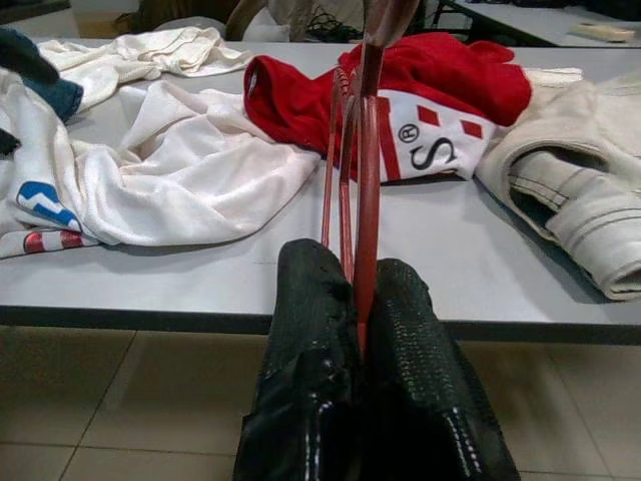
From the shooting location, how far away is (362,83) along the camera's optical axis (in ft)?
0.244

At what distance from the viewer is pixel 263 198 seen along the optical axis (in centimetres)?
28.3

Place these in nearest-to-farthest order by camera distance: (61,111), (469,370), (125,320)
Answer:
1. (469,370)
2. (125,320)
3. (61,111)

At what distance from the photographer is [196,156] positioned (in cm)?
28.5

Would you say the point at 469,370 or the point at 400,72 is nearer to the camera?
the point at 469,370

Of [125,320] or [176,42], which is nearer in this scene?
[125,320]

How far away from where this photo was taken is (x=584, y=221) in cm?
21.6

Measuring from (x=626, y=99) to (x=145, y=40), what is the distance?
0.643 metres

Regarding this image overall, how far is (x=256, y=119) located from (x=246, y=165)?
8.9 cm

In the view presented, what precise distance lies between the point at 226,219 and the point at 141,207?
0.166 ft

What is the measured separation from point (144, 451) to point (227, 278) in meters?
0.784

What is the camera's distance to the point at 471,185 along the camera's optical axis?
32.3 cm

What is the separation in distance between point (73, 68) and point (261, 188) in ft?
1.400

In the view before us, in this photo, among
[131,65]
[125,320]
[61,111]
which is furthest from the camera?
[131,65]

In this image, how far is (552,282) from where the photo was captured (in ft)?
0.760

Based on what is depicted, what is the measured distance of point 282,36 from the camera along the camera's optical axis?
53.16 inches

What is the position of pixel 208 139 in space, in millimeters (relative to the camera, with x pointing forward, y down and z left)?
(292, -70, 77)

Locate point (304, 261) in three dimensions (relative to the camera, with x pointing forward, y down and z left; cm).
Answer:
(7.8, 0.4, 0.2)

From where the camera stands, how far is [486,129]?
32.4 cm

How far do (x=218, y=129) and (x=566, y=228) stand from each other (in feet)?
0.798

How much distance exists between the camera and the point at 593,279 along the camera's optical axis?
0.214 metres

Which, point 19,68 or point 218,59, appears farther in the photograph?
point 218,59

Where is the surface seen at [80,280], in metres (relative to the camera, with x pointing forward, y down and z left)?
(0.232, 0.024, 0.134)
